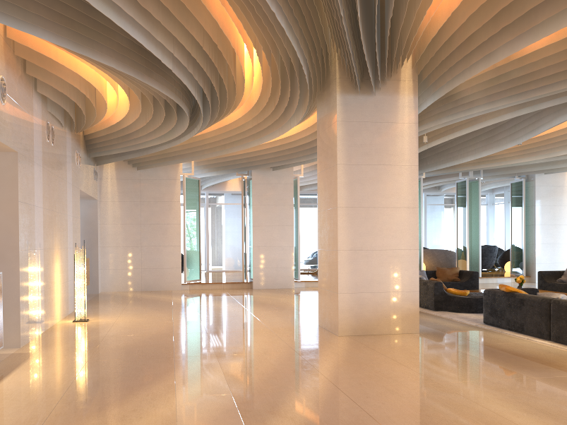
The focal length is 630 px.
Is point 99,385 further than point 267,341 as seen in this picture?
No

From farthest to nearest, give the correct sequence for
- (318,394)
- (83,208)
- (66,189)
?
(83,208)
(66,189)
(318,394)

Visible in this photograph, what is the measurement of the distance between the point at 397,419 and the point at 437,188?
76.9 feet

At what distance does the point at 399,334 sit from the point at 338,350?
167 cm

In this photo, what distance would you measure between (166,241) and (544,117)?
35.6ft

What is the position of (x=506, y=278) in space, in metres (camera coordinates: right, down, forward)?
(7.27, 2.15, 20.24)

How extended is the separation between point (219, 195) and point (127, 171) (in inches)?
318

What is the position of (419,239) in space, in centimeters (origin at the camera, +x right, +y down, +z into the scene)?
(435, 87, 1992)

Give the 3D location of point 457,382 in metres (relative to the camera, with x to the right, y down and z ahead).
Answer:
(1.68, 1.64, 5.94)

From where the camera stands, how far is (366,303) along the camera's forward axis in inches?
359

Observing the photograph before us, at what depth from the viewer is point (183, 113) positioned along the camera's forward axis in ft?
39.5

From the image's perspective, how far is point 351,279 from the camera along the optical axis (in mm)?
9087

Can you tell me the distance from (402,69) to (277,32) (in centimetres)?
266

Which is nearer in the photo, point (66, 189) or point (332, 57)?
point (332, 57)

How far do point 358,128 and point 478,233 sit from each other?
12.3 m

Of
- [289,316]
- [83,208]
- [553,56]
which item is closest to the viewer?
[553,56]

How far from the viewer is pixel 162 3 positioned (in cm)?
670

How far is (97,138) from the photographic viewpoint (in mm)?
14799

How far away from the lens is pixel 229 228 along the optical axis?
1027 inches

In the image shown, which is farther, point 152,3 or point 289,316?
point 289,316

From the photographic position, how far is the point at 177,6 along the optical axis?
6.78m

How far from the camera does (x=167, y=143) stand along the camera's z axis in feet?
46.0

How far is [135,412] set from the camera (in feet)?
16.4
